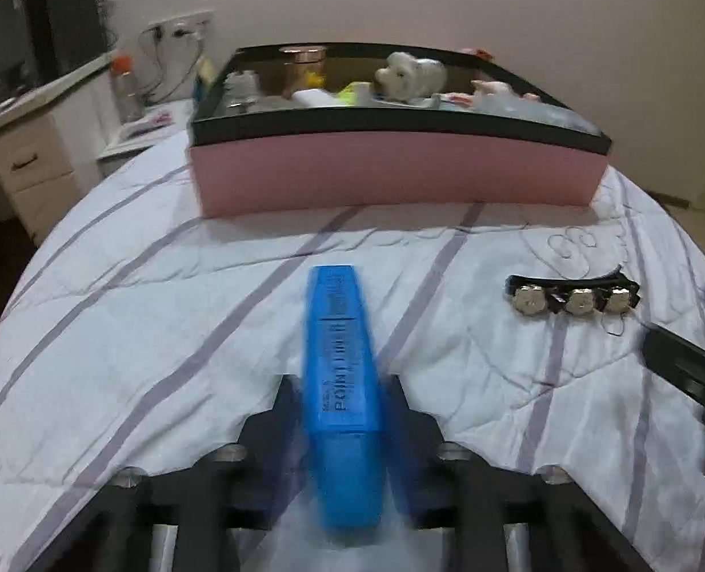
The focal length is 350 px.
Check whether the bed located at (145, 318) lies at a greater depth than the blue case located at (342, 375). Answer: Yep.
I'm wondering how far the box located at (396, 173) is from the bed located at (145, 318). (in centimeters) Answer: Approximately 14.6 centimeters.
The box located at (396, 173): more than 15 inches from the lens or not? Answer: Nope.
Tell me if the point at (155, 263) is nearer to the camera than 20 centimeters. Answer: Yep.
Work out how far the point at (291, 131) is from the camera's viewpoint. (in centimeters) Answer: Approximately 15.9 centimeters.
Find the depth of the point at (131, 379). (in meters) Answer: Approximately 0.113 meters.
